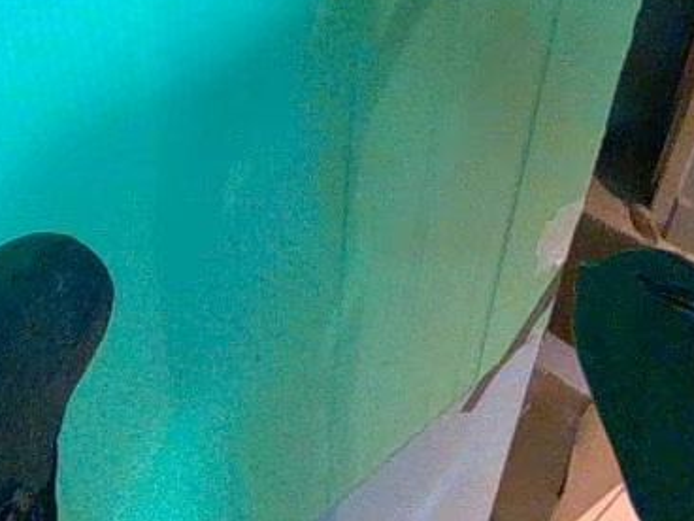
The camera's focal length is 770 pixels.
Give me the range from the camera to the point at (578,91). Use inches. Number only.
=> 15.0
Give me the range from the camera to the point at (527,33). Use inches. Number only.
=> 12.3
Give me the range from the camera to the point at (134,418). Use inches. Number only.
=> 9.3
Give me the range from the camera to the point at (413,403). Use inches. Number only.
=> 16.2
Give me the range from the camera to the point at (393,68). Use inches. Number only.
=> 10.0
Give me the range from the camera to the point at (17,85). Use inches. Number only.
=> 6.0
